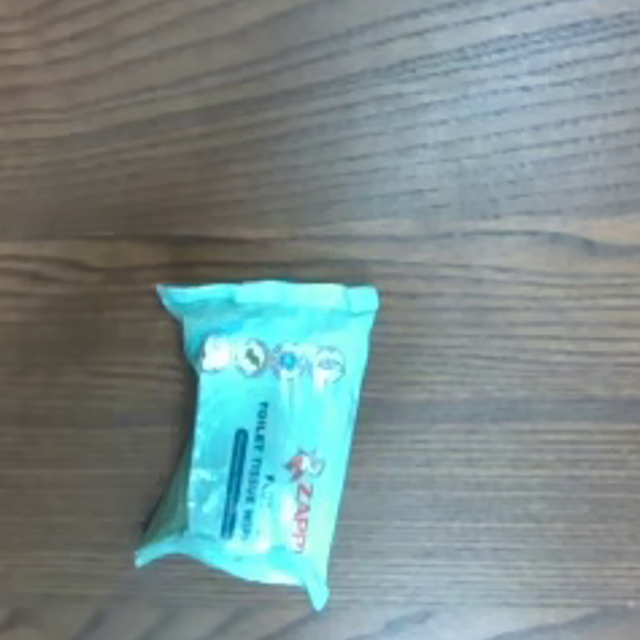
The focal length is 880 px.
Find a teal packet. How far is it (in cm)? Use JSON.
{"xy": [276, 336], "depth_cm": 34.3}
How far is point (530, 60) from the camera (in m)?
0.33
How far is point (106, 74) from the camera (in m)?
0.34
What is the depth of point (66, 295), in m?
0.36
